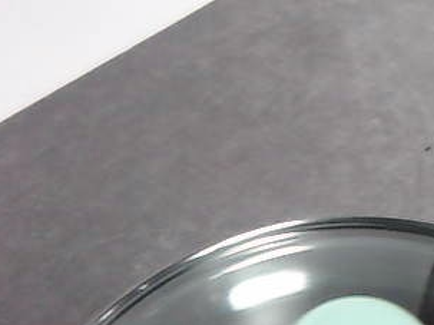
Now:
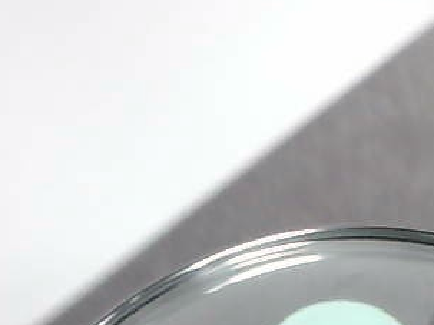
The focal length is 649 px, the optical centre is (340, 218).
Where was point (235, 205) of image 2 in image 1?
[105, 96]
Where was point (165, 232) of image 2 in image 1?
[18, 120]
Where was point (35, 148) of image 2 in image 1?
out of view
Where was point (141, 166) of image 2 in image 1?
out of view
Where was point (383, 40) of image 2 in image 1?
out of view
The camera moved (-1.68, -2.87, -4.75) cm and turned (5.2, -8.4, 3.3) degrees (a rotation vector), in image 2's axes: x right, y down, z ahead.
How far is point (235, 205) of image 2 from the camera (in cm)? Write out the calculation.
In image 1: (105, 96)
Lens distortion: small
With the camera's turn undone = (105, 96) rotated by (-5.2, 8.4, -3.3) degrees = (205, 170)
Parallax in y = 170 - 205 = -35 px
Pixels from centre = 170 - 218 = -48 px
Depth = (focal length · move down - pixels from centre · move ahead) / parallax = (649 · (-2.87) - (-48) · (-4.75)) / (-35) = (-1862.63 - 228) / (-35) = -2090.63 / (-35) = 59.7 cm
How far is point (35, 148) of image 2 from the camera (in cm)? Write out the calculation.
In image 1: out of view, so can't triangulate
Depth ≈ 48.0 cm
